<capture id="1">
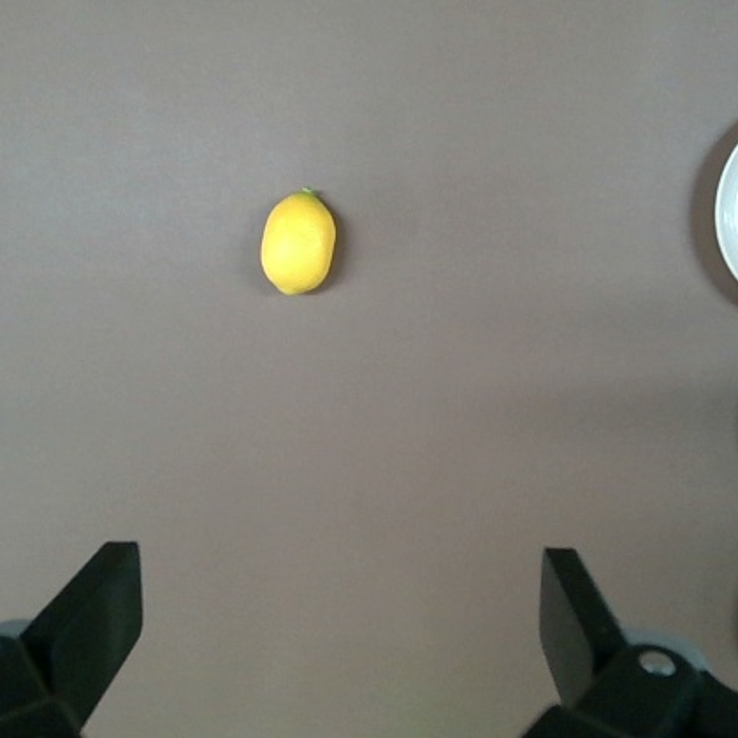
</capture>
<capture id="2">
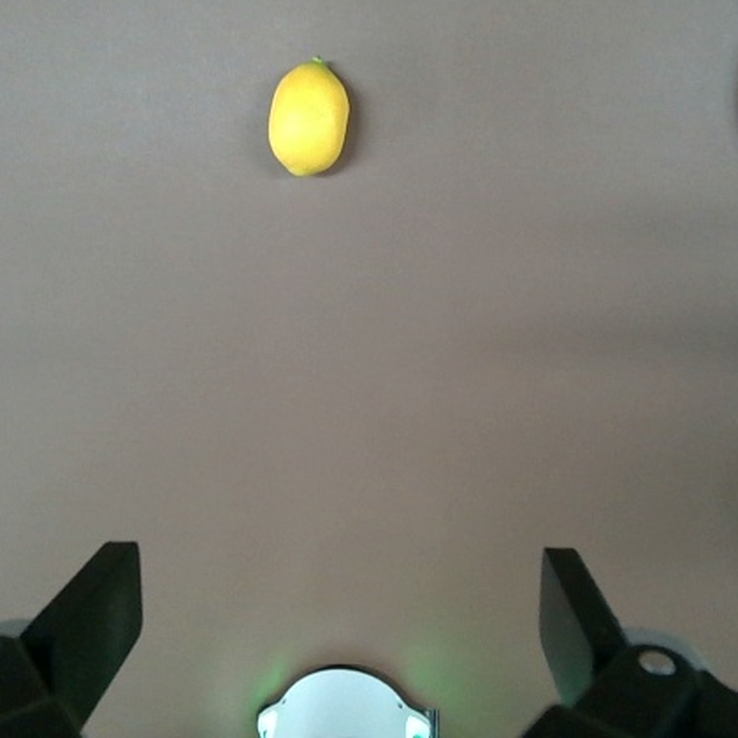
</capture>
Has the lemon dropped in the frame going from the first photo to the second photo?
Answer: no
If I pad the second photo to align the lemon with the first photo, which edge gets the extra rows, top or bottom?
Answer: top
